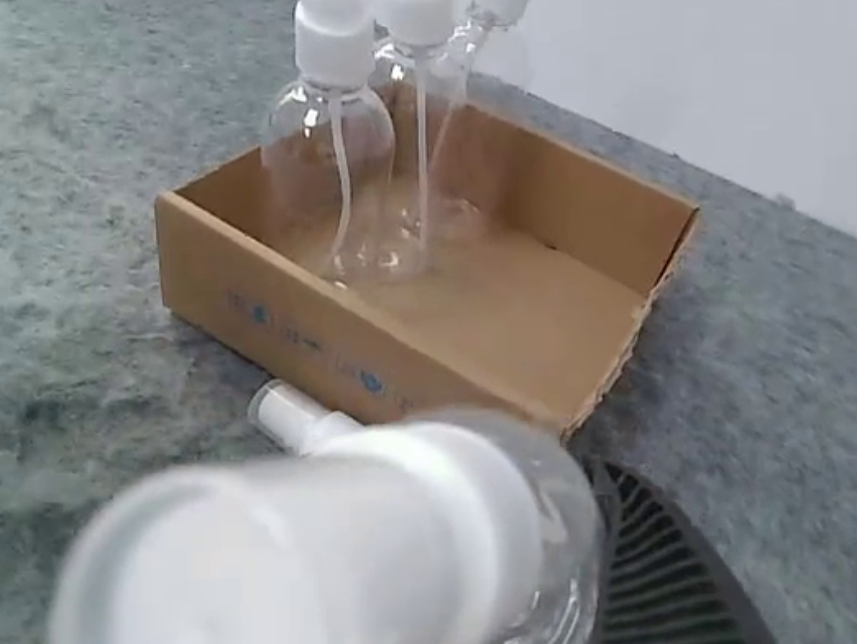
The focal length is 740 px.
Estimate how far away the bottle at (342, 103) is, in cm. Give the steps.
True size: about 3.4 cm
Edges: (274, 103), (381, 103)
Size in the image = 381 - 274 = 107 px
Depth = focal length * true size / size in the image = 740 * 3.4 / 107 = 23.5 cm
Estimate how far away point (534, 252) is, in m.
0.353
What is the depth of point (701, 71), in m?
0.422
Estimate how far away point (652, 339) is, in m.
0.326
